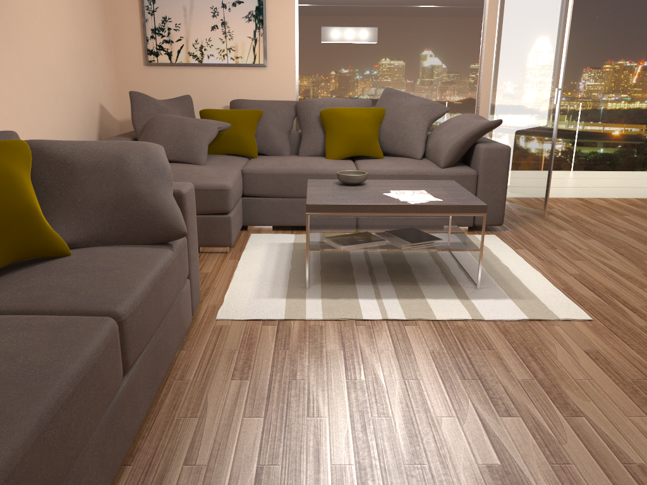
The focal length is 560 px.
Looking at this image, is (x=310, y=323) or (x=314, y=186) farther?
(x=314, y=186)

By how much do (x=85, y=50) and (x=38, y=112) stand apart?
117 cm

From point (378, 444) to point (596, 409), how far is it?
3.12 feet

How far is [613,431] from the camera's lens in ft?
7.11

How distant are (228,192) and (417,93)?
2.84 meters

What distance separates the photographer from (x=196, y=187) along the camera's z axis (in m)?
4.13

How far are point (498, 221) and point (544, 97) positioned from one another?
1425mm

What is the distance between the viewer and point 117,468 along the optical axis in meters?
1.83

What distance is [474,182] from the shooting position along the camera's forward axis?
4.80 metres

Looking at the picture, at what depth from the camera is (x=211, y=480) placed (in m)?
1.88

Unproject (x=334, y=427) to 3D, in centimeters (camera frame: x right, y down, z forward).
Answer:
(4, 72, 217)

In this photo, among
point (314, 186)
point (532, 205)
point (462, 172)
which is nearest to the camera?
point (314, 186)

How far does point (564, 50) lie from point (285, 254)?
3209mm

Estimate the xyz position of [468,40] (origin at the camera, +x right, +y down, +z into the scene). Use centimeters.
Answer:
(152, -213, 589)

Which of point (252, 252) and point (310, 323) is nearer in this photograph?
point (310, 323)

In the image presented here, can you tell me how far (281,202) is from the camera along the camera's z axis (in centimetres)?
483

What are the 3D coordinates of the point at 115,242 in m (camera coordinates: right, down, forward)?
(-0.93, 0.00, 2.50)

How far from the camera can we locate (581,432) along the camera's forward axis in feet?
7.07

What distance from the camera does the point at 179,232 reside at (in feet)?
8.47

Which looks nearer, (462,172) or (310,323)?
(310,323)

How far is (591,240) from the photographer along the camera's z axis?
473 centimetres

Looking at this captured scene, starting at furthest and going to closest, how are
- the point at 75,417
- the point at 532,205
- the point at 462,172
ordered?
the point at 532,205, the point at 462,172, the point at 75,417

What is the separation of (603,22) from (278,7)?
610 cm
